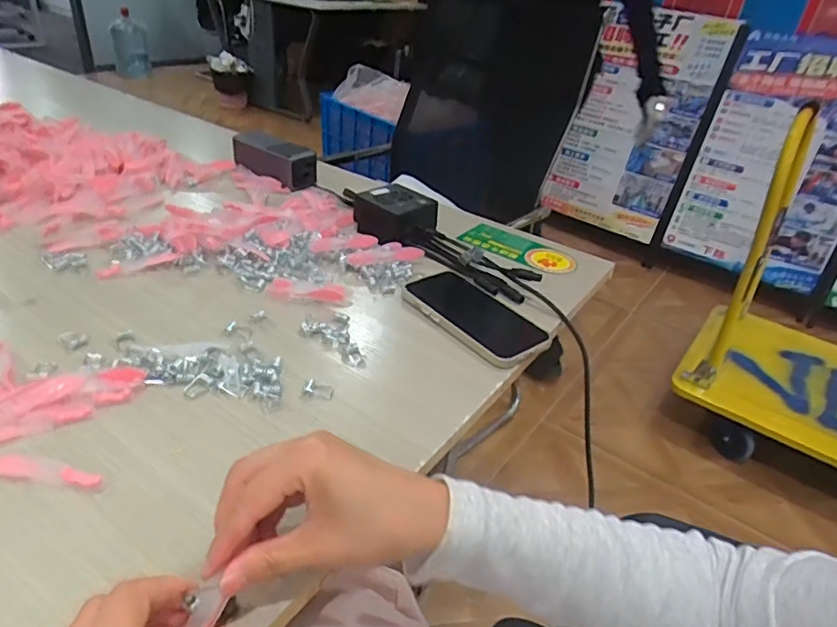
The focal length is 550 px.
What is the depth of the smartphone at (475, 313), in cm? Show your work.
Edge pixels: (411, 281), (527, 359)
Physical size parallel to the image plane: about 13.4 cm
Size in the image = sqrt((527 - 411)^2 + (359 - 281)^2) = 140 px
Depth = focal length * physical size / size in the image = 550 * 13.4 / 140 = 52.6 cm
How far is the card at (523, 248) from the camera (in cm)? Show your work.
Edge pixels: (467, 230), (574, 270)
Physical size parallel to the image plane: about 13.9 cm
Size in the image = sqrt((574 - 467)^2 + (270 - 230)^2) = 114 px
Depth = focal length * physical size / size in the image = 550 * 13.9 / 114 = 67.1 cm
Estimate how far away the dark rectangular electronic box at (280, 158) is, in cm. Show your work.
Edge pixels: (232, 146), (317, 175)
Physical size parallel to the image plane: about 12.7 cm
Size in the image = sqrt((317 - 232)^2 + (175 - 146)^2) = 90 px
Depth = focal length * physical size / size in the image = 550 * 12.7 / 90 = 77.6 cm
